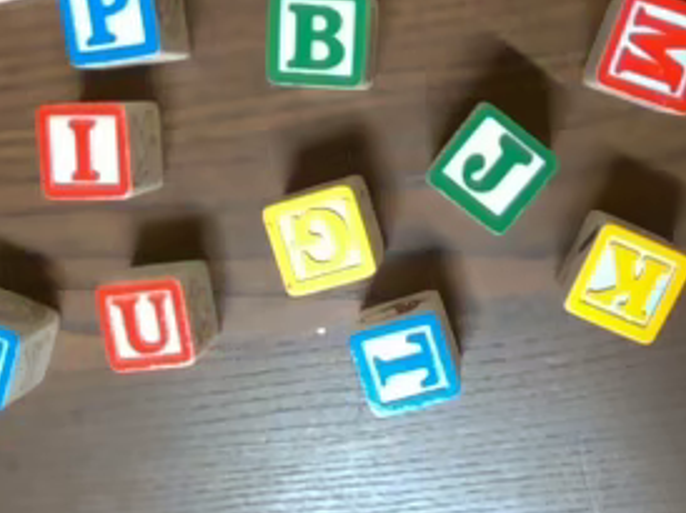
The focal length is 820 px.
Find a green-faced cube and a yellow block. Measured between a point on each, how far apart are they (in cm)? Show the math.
Green-faced cube: pixel (494, 168), depth ≈ 24.8 cm
Yellow block: pixel (632, 274), depth ≈ 25.0 cm
Offset in the image plane ≈ 5.3 cm
Depth offset = 25.0 - 24.8 = 0.2 cm
Total distance = √(offset in the image plane² + depth offset²) = √(5.3² + 0.2²) = 5.3 cm
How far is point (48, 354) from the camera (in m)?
0.306
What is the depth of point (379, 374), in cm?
26.5
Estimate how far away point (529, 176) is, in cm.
24.7
